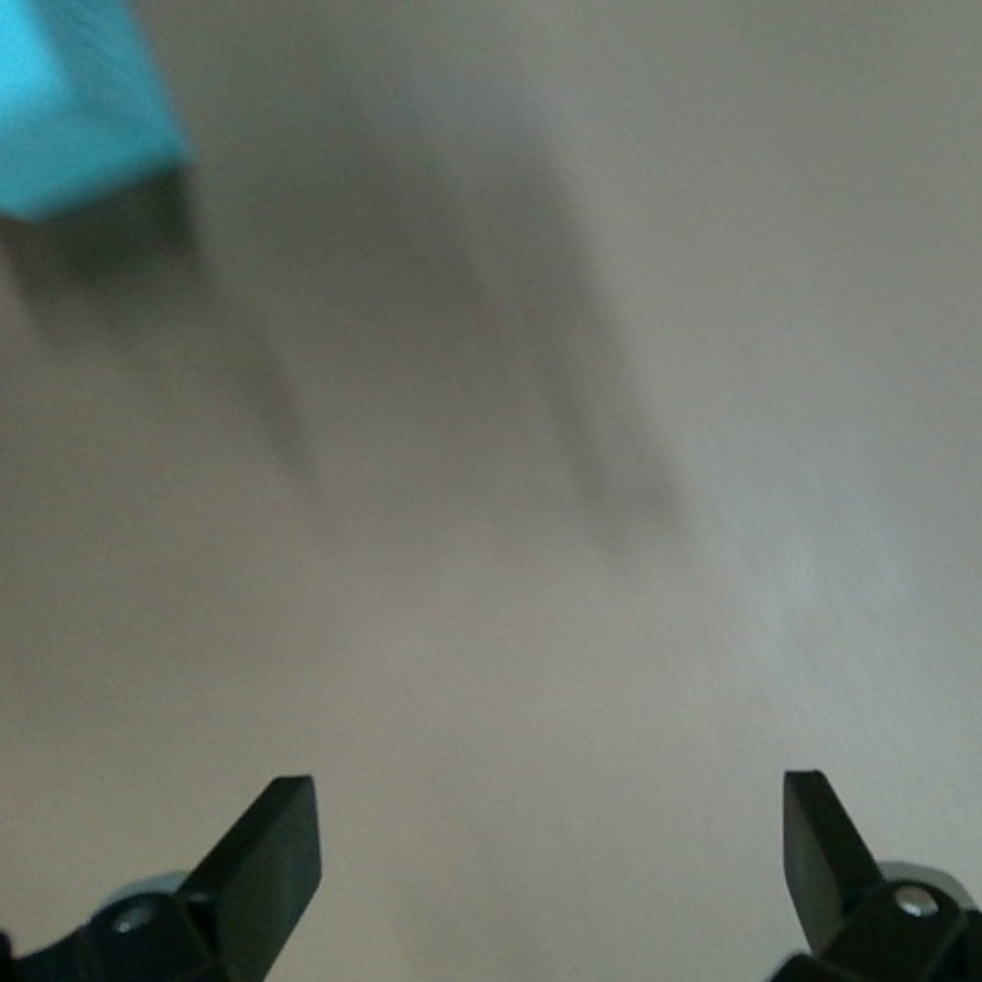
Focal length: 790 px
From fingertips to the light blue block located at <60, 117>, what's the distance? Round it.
About 8 inches
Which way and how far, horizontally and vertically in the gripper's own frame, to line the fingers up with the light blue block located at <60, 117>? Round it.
Left 5 inches, up 6 inches
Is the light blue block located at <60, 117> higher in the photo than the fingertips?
Yes
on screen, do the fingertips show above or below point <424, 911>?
Above
